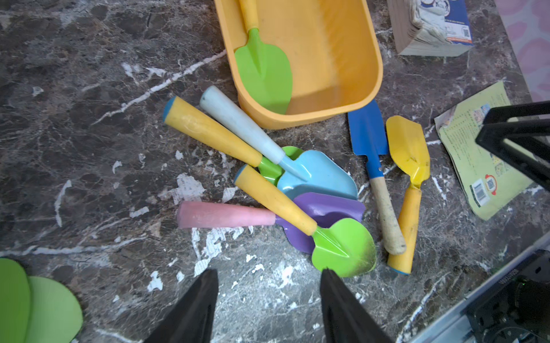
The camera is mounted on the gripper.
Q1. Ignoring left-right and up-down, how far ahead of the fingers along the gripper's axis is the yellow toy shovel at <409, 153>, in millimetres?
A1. About 177 millimetres along the axis.

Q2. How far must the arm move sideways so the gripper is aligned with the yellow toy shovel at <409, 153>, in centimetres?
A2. Approximately 18.8 centimetres to the right.

